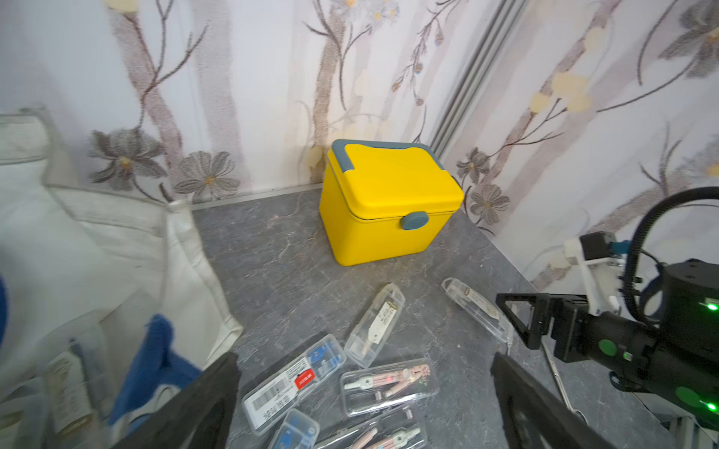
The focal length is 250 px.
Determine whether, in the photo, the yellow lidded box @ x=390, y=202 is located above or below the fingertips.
above
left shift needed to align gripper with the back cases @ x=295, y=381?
yes
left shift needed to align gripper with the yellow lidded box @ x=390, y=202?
no
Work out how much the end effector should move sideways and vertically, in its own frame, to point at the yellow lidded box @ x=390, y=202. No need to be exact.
1 in to the right and 2 in down
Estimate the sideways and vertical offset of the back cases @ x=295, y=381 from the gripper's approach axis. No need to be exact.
3 in to the left and 8 in down
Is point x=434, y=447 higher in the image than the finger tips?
no
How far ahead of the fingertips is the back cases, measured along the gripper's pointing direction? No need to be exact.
roughly 5 in
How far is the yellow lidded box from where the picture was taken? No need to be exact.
roughly 14 in
